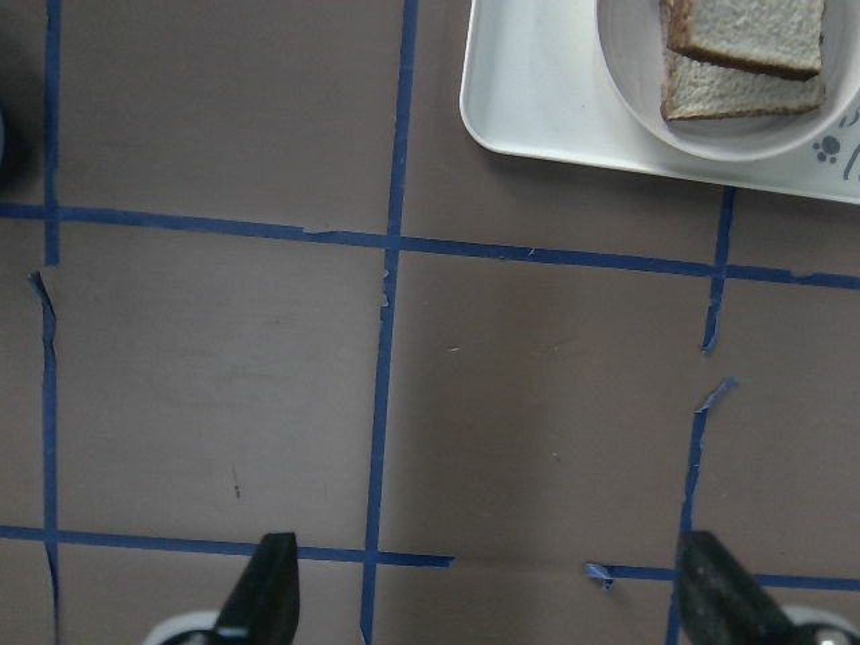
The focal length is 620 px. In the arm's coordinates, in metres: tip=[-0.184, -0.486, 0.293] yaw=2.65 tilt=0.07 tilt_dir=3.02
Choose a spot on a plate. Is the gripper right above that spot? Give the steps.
Plate: pixel (628, 23)
Spot straight below the gripper: (427, 368)
Offset right in the image ≈ 0.145 m
Offset up in the image ≈ 0.241 m
Image right, in the arm's axes = (cos(yaw), sin(yaw)) = (cos(2.65), sin(2.65)) = (-0.882, 0.472)
Image up, in the arm's axes = (-sin(yaw), cos(yaw)) = (-0.472, -0.882)
Move = offset right · image right + offset up · image up = 0.145 · (-0.882, 0.472) + 0.241 · (-0.472, -0.882) = (-0.242, -0.144) m
Goal = tip + move = (-0.184, -0.486) + (-0.242, -0.144) = (-0.426, -0.630) m
Distance to move = √((-0.242)² + (-0.144)²) = 0.282 m
Lined up (within 0.02 m)? 0.282 ≥ 0.02, so no
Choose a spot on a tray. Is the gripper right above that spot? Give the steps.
Tray: pixel (539, 100)
Spot straight below the gripper: (427, 368)
Offset right in the image ≈ 0.082 m
Offset up in the image ≈ 0.189 m
Image right, in the arm's axes = (cos(yaw), sin(yaw)) = (cos(2.65), sin(2.65)) = (-0.882, 0.472)
Image up, in the arm's axes = (-sin(yaw), cos(yaw)) = (-0.472, -0.882)
Move = offset right · image right + offset up · image up = 0.082 · (-0.882, 0.472) + 0.189 · (-0.472, -0.882) = (-0.162, -0.128) m
Goal = tip + move = (-0.184, -0.486) + (-0.162, -0.128) = (-0.346, -0.614) m
Distance to move = √((-0.162)² + (-0.128)²) = 0.206 m
Lined up (within 0.02 m)? 0.206 ≥ 0.02, so no
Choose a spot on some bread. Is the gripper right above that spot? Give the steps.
Bread: pixel (766, 36)
Spot straight below the gripper: (427, 368)
Offset right in the image ≈ 0.222 m
Offset up in the image ≈ 0.217 m
Image right, in the arm's axes = (cos(yaw), sin(yaw)) = (cos(2.65), sin(2.65)) = (-0.882, 0.472)
Image up, in the arm's axes = (-sin(yaw), cos(yaw)) = (-0.472, -0.882)
Move = offset right · image right + offset up · image up = 0.222 · (-0.882, 0.472) + 0.217 · (-0.472, -0.882) = (-0.298, -0.087) m
Goal = tip + move = (-0.184, -0.486) + (-0.298, -0.087) = (-0.482, -0.573) m
Distance to move = √((-0.298)² + (-0.087)²) = 0.310 m
Lined up (within 0.02 m)? 0.310 ≥ 0.02, so no
